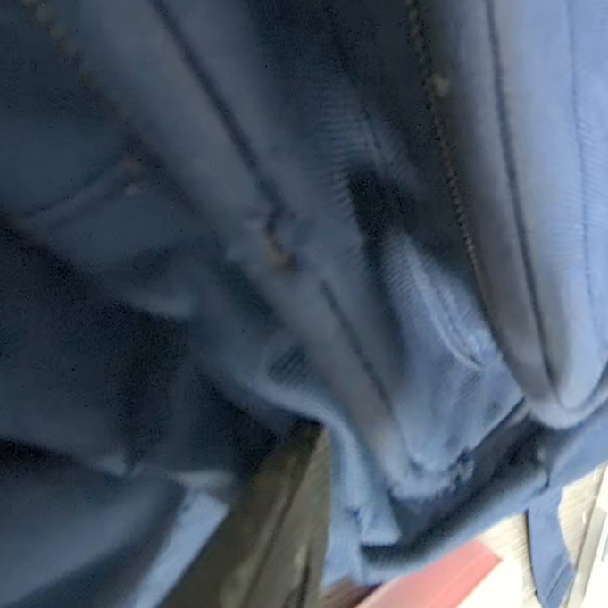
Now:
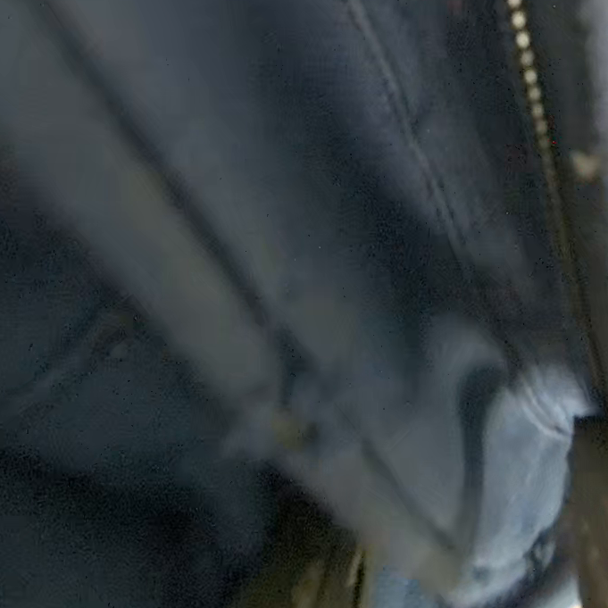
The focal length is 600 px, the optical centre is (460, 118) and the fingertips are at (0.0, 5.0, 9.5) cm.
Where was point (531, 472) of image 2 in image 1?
[453, 395]
